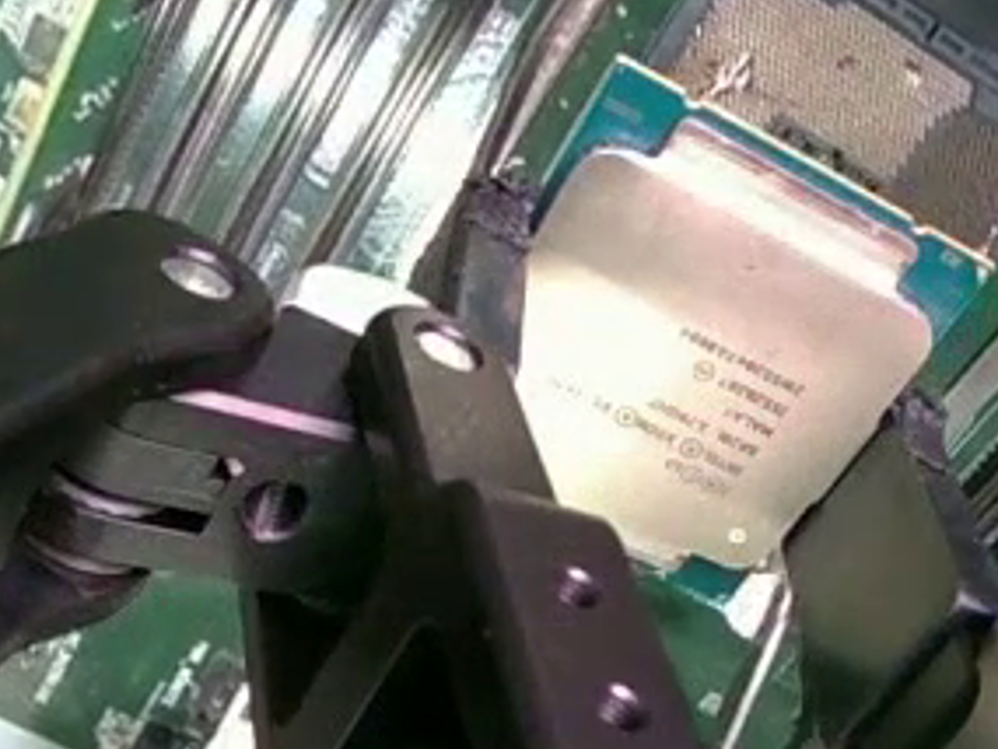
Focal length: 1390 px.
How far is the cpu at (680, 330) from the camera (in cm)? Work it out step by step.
True span ≈ 4.2 cm
Edges: (525, 243), (867, 435)
Apparent span = √((867 − 525)² + (435 − 243)²) = 392 px
Distance = focal length × true span / apparent span = 1390 × 4.2 / 392 = 14.9 cm
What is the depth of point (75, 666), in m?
0.222
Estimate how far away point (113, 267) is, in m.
0.101
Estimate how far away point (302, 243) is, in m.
0.177
